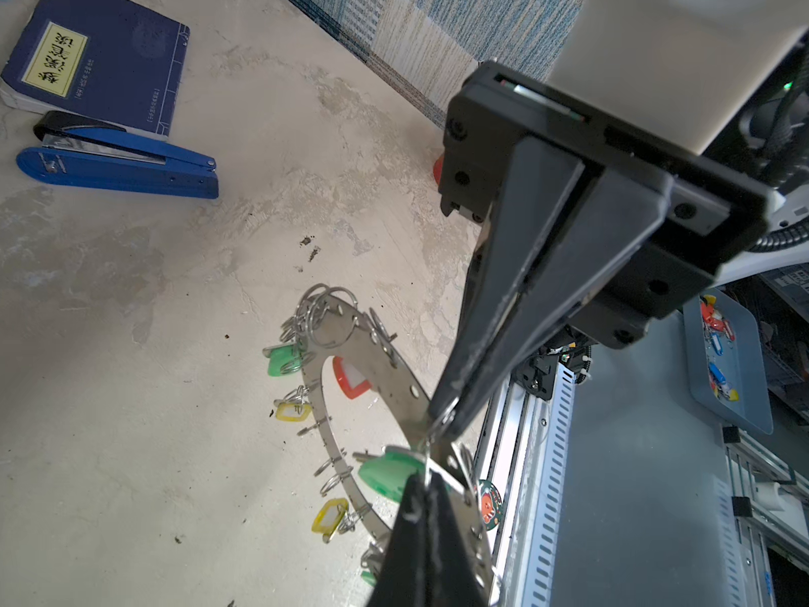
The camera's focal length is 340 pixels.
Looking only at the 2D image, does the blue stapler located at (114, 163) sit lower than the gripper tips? No
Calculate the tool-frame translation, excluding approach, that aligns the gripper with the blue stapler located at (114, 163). Left by 0.294 m, up by 0.045 m
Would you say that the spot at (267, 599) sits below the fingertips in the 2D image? Yes
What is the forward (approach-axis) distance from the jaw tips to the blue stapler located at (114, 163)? 0.290 m
